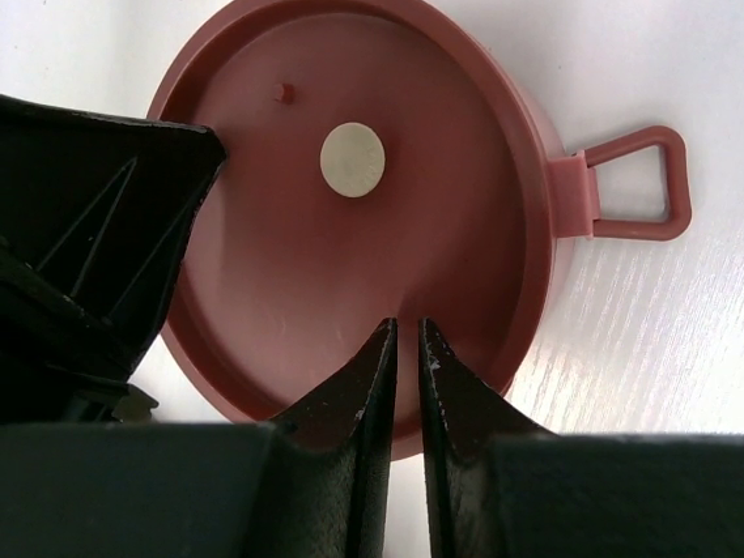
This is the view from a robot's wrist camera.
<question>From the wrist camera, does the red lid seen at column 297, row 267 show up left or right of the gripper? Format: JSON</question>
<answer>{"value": "left"}</answer>
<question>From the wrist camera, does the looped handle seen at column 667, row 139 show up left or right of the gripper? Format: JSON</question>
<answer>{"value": "right"}</answer>
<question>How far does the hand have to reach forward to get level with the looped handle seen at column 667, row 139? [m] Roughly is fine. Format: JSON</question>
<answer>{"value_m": 0.06}</answer>
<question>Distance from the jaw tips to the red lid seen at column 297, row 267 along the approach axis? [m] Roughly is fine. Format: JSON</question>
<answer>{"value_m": 0.02}</answer>
